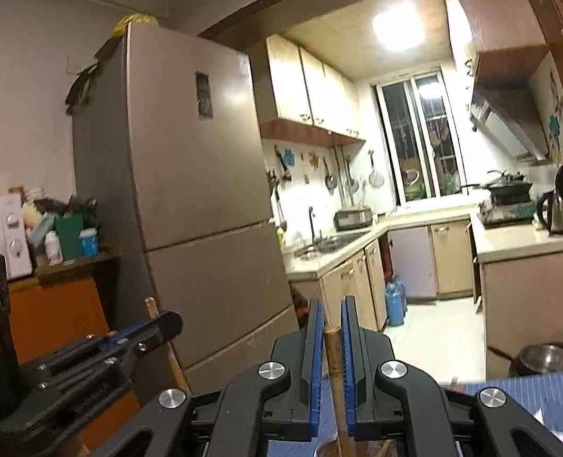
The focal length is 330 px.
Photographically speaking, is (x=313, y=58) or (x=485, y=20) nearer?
(x=485, y=20)

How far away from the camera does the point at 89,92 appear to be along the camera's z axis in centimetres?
100.1

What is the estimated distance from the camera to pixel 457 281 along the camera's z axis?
8.344 feet

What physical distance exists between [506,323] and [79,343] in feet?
5.07

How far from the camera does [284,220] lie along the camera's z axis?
2427mm

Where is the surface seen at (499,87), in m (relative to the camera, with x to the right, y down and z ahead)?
(1.275, -0.856, 1.488)

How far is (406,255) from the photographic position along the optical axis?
2.76m

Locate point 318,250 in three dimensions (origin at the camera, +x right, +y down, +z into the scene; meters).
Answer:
(0.251, 0.152, 2.182)

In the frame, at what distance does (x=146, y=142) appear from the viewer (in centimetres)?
83.3

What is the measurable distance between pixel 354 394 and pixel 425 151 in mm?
3405

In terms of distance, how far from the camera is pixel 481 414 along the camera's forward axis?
55 millimetres

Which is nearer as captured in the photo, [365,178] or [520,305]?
[520,305]

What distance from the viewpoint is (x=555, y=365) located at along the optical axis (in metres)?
0.92

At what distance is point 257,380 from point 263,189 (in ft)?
3.80

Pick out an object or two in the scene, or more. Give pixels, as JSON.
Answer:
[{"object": "paler chopstick", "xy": [343, 430]}]

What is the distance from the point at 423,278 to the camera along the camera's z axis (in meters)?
2.71

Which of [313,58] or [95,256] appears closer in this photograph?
[95,256]

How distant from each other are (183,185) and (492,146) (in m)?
2.86
